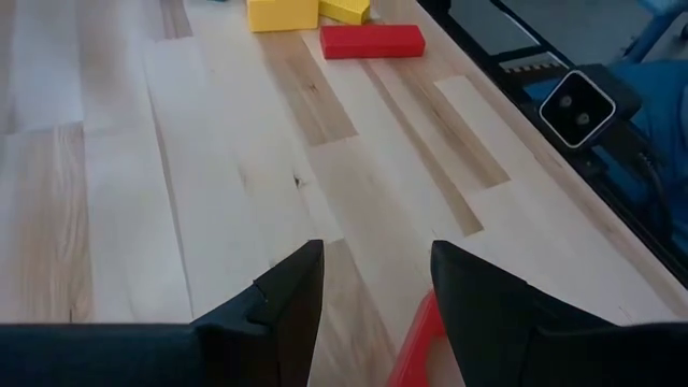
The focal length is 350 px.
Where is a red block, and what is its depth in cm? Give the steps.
Pixel: (371, 41)
Opposite edges: (320, 42), (424, 40)
Apparent size = sqrt((424 - 320)^2 + (42 - 40)^2) = 104 px
Actual size: about 9.1 cm
Distance = focal length * actual size / apparent size = 350 * 9.1 / 104 = 30.6 cm
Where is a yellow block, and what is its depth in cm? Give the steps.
Pixel: (283, 20)
Opposite edges: (248, 16), (317, 16)
Apparent size = 317 - 248 = 69 px
Actual size: about 6.0 cm
Distance = focal length * actual size / apparent size = 350 * 6.0 / 69 = 30.4 cm
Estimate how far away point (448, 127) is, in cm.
27.0
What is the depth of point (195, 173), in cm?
22.2
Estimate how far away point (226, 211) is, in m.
0.210
